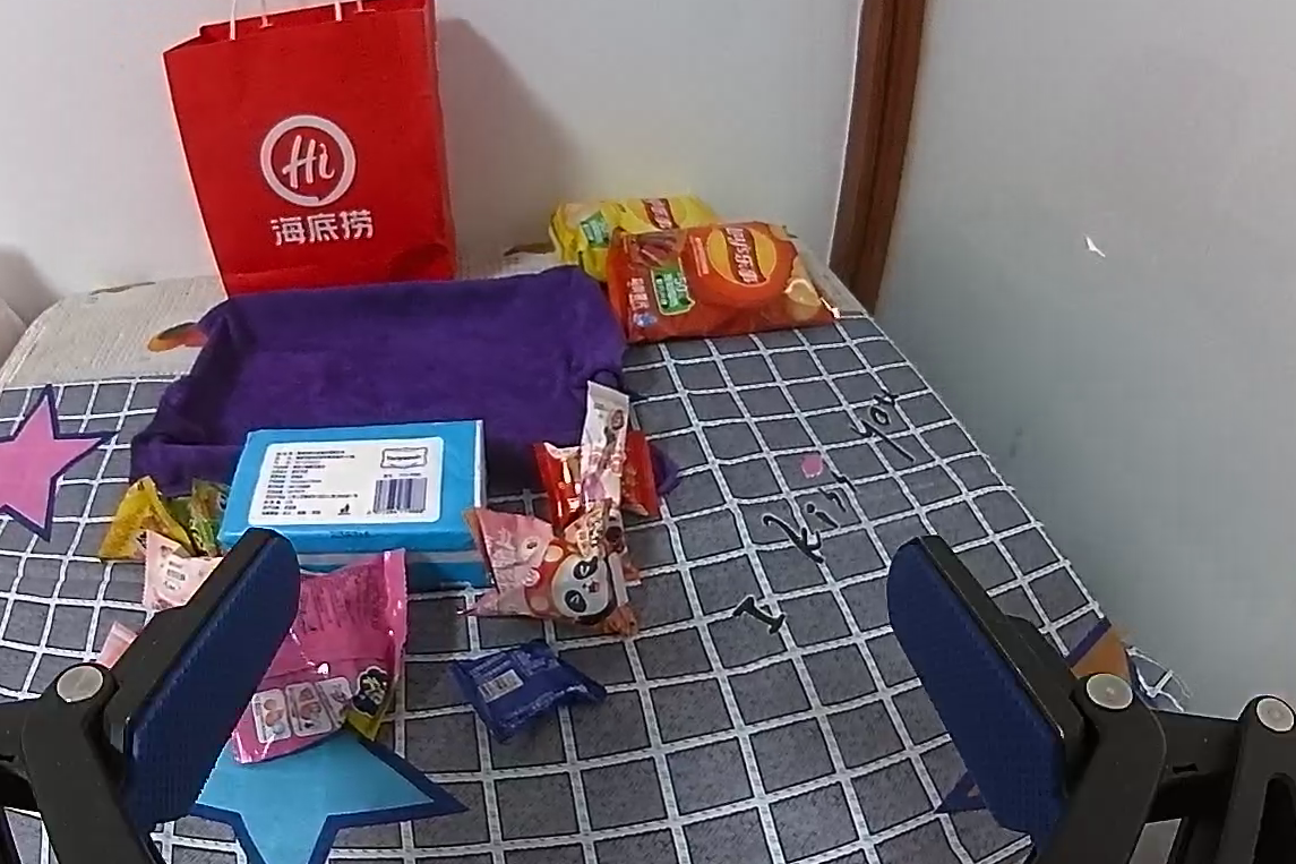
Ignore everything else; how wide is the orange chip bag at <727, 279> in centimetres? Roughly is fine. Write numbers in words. Ten centimetres
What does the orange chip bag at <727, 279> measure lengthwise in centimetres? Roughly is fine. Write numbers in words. Eighteen centimetres
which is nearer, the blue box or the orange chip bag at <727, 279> The blue box
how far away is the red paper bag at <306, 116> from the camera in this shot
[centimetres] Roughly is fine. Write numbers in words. Fifty-one centimetres
